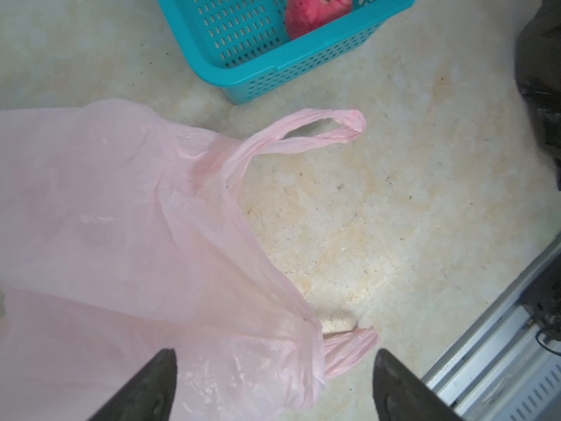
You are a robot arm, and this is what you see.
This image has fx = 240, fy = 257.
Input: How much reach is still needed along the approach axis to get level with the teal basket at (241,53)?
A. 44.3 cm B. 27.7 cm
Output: B
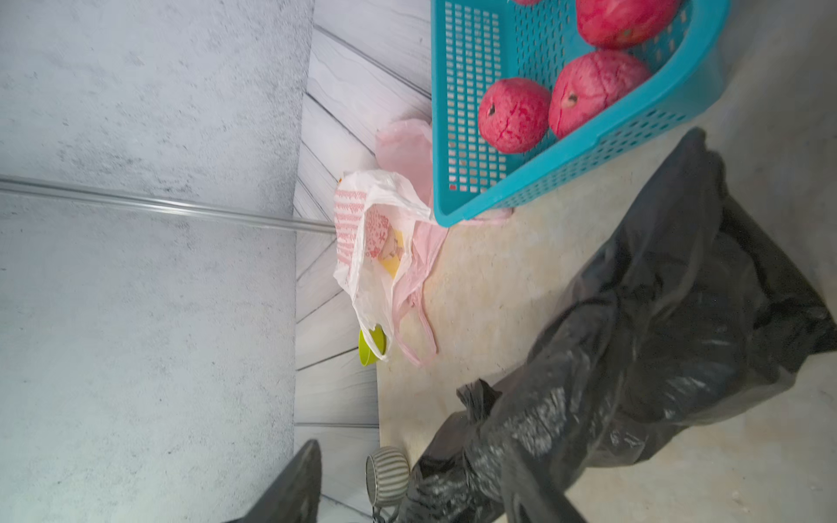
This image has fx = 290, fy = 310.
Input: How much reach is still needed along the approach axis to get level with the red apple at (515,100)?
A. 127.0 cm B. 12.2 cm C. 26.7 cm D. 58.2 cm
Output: C
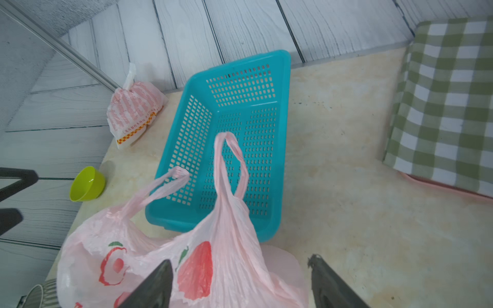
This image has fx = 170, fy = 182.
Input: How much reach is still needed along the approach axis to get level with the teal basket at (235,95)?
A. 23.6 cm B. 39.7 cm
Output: B
